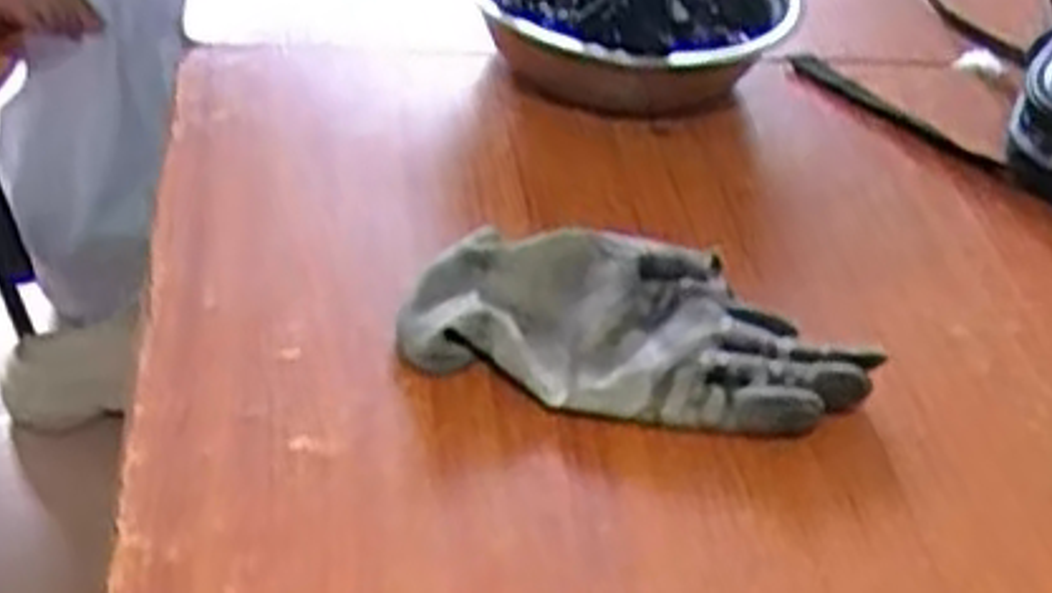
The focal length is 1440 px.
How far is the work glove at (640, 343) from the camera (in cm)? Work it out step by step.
Edge pixels: (410, 291), (875, 368)
Actual span ≈ 21.4 cm
Apparent span = √((875 − 410)² + (368 − 291)²) = 471 px
Distance from the camera = focal length × actual span ÷ apparent span = 1440 × 21.4 ÷ 471 = 65.4 cm
